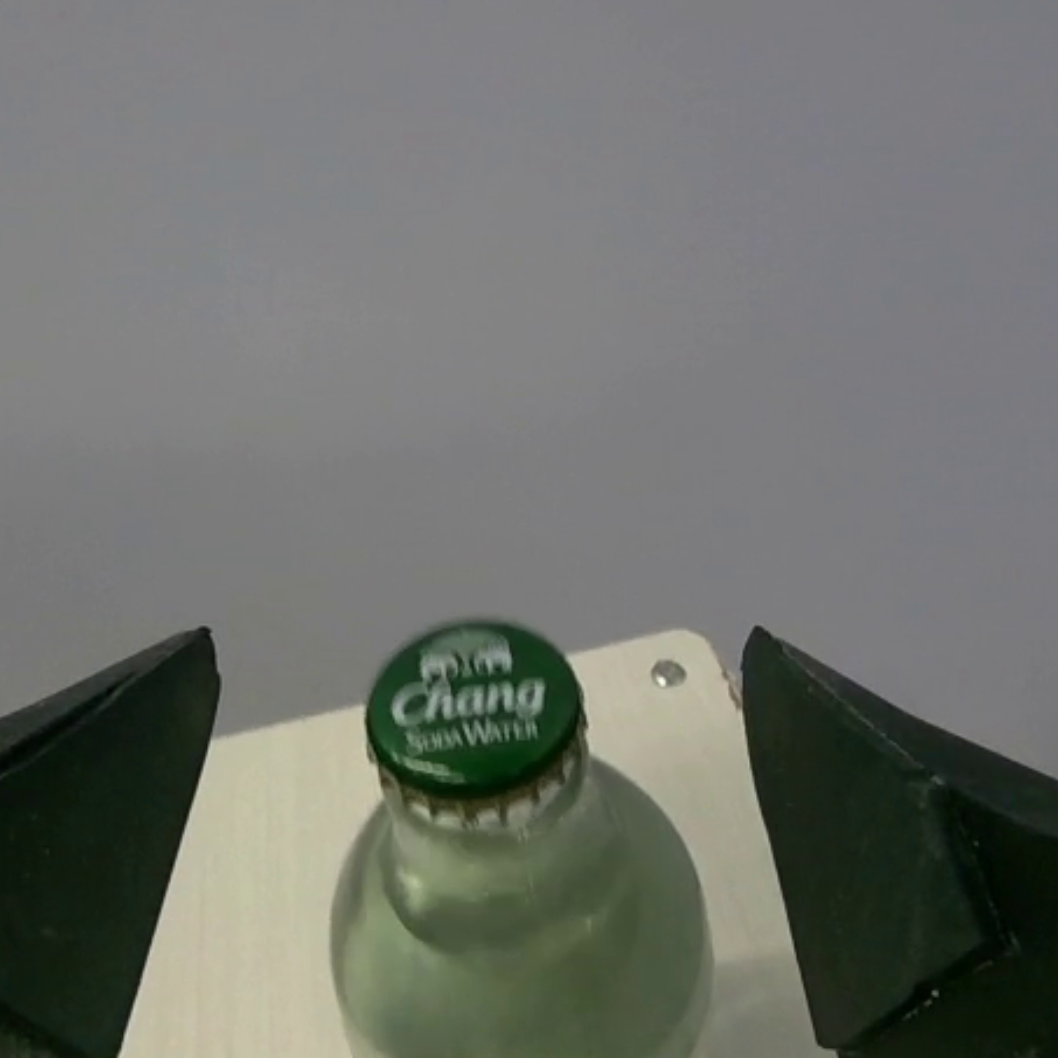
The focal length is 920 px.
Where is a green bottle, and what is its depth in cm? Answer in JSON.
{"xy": [521, 942], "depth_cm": 12.6}
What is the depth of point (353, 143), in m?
0.320
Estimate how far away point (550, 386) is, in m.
0.390
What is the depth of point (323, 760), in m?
0.310
